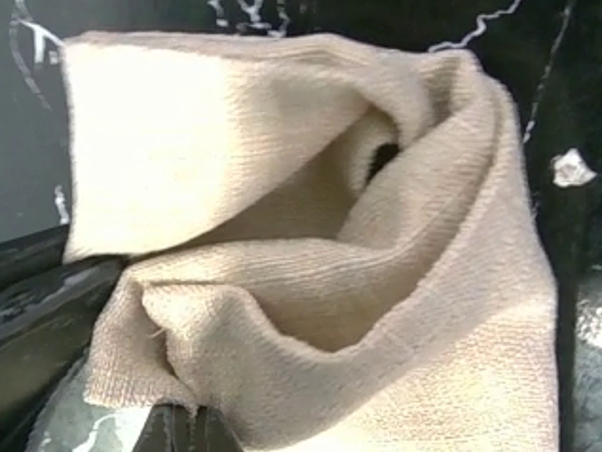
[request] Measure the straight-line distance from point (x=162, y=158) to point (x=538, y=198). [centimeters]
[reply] Approximately 7 cm
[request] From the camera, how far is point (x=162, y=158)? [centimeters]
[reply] Approximately 12 cm
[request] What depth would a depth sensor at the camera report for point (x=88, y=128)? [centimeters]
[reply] Approximately 13 cm
